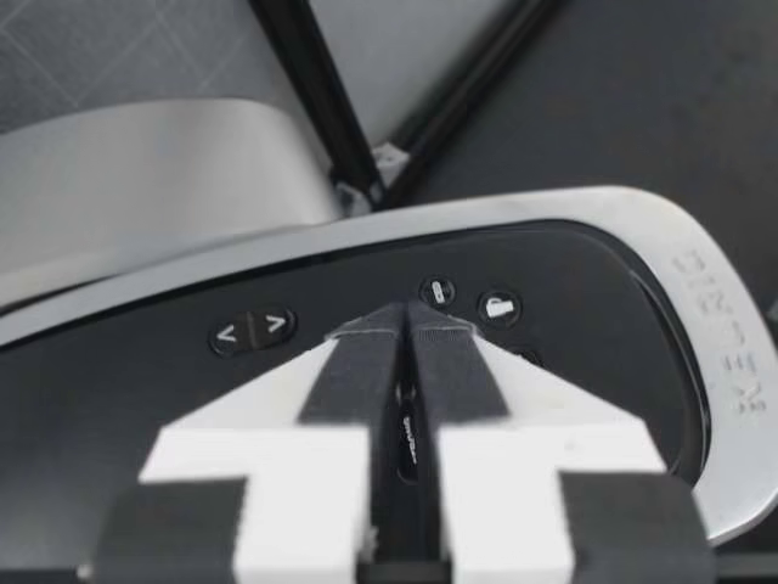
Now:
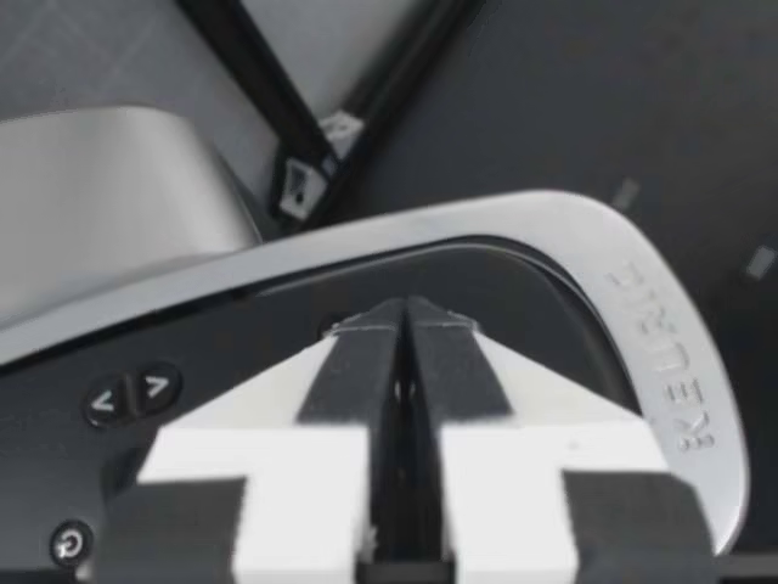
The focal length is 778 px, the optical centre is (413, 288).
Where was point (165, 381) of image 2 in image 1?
[283, 320]
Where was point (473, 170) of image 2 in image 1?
hidden
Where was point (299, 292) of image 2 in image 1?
[403, 254]
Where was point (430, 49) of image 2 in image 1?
[477, 93]
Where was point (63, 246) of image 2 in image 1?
[186, 208]
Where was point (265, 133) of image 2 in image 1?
[322, 154]
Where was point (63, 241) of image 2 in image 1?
[186, 204]
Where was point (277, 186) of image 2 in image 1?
hidden
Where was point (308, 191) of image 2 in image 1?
[354, 213]
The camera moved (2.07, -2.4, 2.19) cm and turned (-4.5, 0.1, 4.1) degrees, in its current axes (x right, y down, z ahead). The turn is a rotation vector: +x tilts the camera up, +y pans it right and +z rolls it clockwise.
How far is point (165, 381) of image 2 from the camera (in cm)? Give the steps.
In image 1: (283, 320)
Lens distortion: small
With the camera's turn undone = (283, 320) rotated by (4.5, -0.1, -4.1) degrees = (282, 268)
Parallax in x = 282 − 165 = 117 px
Pixels from centre = 282 − 413 = -131 px
Depth = (focal length × move right − pixels from centre × move ahead) / parallax = (778 × 2.07 − (-131) × 2.19) / 117 = (1610.46 − (-286.89)) / 117 = 1897.35 / 117 = 16.2 cm
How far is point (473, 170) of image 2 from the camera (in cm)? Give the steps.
In image 1: hidden, so can't triangulate
Estimated depth ≈ 48.5 cm
